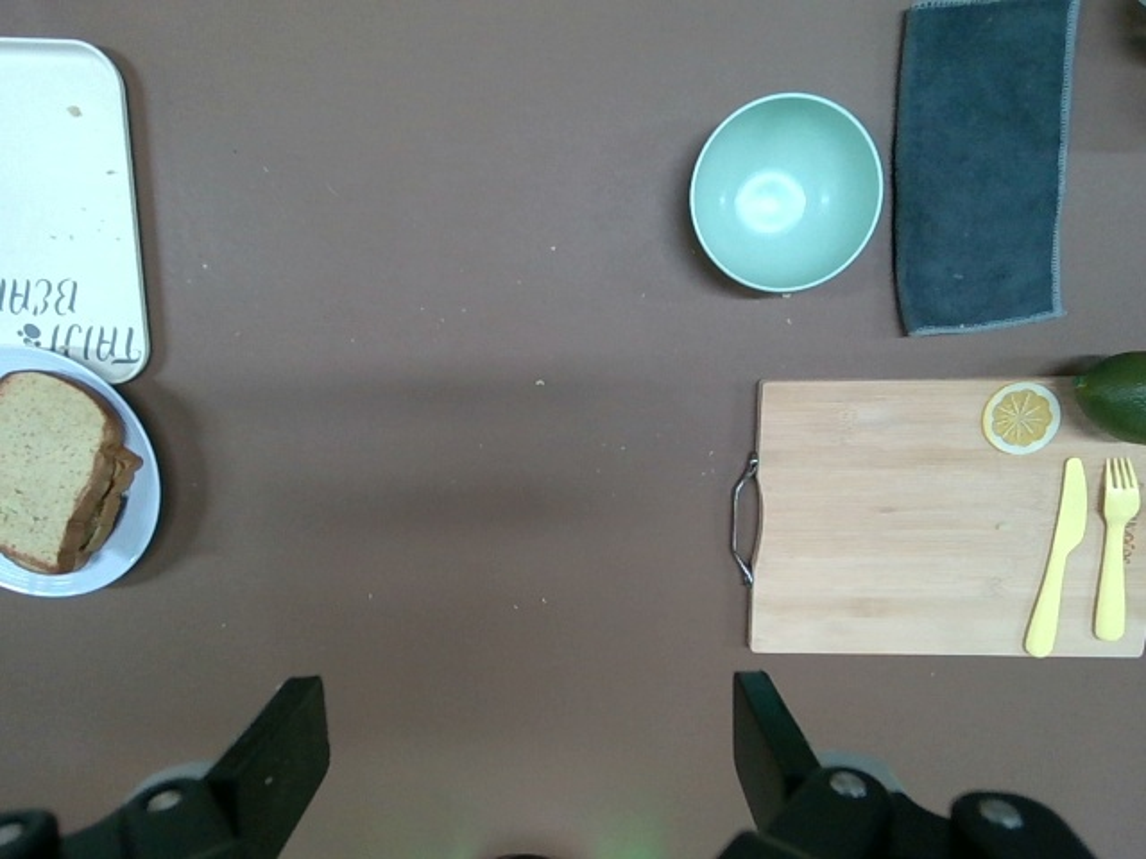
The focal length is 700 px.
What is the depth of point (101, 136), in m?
0.549
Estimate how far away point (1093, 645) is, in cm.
58.5
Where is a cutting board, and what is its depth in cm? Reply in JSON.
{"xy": [905, 535], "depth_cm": 57.5}
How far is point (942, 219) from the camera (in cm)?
52.7
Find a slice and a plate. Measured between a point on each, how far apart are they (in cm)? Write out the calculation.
Slice: pixel (68, 469), depth ≈ 54.0 cm
Plate: pixel (126, 546), depth ≈ 59.1 cm
Difference in the image plane ≈ 7.0 cm
Depth difference = 59.1 − 54.0 = 5.1 cm
Total distance = √(difference in the image plane² + depth difference²) = √(7.0² + 5.1²) = 8.7 cm
